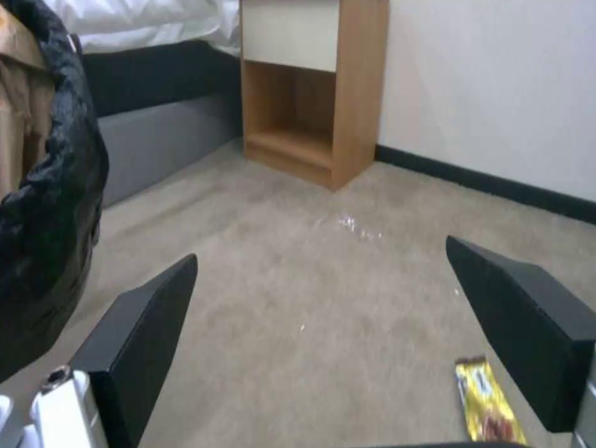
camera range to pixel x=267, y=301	61.5 cm.
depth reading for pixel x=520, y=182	96.3 cm.
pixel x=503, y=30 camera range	88.7 cm.
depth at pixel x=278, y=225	83.4 cm.
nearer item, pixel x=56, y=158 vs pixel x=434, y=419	Pixel x=56, y=158.
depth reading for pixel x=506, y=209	94.0 cm.
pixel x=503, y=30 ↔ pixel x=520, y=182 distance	34.4 cm.
